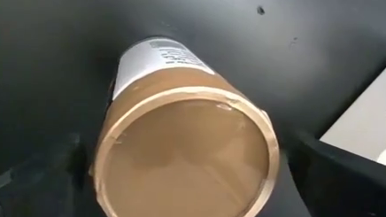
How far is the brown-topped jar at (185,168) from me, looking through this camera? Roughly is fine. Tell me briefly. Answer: It's roughly 10 centimeters from the lens.
